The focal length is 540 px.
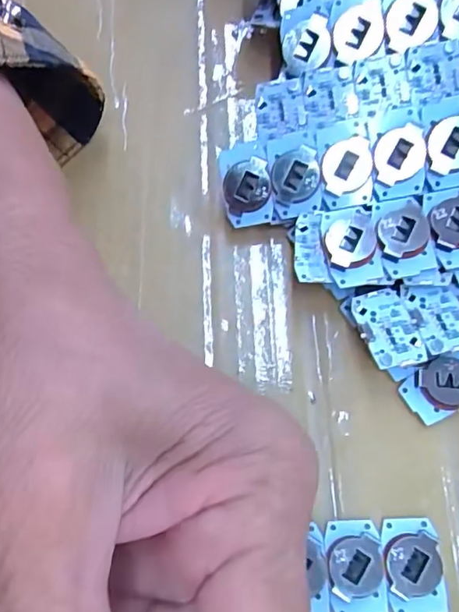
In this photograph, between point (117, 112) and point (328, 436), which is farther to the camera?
point (117, 112)

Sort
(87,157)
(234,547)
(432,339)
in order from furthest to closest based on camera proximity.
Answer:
(87,157) > (432,339) > (234,547)

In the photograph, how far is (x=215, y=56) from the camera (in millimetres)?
255

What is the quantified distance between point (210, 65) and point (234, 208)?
0.271 feet

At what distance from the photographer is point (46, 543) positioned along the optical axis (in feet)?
0.296

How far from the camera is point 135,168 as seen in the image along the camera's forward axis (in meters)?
0.236

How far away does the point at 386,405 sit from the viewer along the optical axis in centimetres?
19.4

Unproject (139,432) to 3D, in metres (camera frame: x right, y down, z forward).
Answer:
(-0.018, 0.025, 0.105)

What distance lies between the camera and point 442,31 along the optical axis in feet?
0.667

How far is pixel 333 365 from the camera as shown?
20.1cm

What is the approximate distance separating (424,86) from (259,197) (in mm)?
69

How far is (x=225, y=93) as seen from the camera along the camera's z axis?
24.9 centimetres

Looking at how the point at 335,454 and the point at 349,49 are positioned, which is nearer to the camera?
the point at 335,454

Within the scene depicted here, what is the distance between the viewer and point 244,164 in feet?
0.680

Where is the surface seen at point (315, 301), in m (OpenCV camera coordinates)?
(0.032, -0.001, 0.210)

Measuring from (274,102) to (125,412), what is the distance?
148mm

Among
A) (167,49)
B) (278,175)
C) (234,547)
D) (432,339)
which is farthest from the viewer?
(167,49)

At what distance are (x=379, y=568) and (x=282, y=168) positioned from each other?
0.141m

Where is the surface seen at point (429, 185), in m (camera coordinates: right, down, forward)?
(0.071, -0.042, 0.205)

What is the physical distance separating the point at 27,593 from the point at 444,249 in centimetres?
16.6

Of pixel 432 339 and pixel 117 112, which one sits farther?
pixel 117 112

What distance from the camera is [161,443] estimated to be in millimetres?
106

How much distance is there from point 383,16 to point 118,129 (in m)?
0.113
